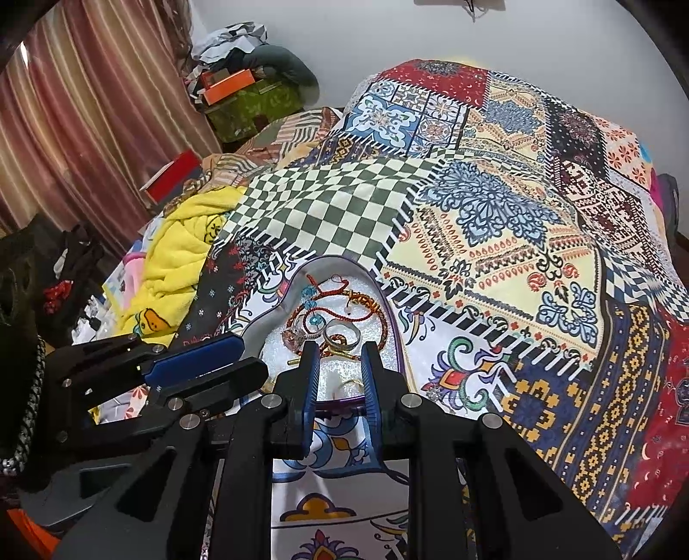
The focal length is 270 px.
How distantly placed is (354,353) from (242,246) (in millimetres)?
151

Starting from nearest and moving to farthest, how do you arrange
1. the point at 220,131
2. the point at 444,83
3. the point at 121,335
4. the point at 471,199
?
the point at 121,335, the point at 471,199, the point at 444,83, the point at 220,131

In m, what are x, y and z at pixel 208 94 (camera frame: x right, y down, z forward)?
(-0.680, -1.016, 1.028)

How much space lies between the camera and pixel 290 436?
0.219 feet

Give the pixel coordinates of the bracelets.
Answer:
(344, 301)

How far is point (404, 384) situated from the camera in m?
0.089

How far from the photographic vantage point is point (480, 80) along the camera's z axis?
0.401 m

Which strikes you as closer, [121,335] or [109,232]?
[121,335]

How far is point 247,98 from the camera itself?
1117 millimetres

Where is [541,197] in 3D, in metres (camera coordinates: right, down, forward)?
(0.224, -0.095, 0.214)

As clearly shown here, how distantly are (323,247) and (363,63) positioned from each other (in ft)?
4.694

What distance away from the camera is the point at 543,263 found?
14.3cm

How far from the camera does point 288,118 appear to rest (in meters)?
0.921

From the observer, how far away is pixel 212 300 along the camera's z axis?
9.42 inches

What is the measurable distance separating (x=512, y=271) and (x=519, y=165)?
1.016ft

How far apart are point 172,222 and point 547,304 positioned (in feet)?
1.765

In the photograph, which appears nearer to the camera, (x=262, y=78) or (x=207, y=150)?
(x=262, y=78)

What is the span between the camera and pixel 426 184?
21.0 centimetres
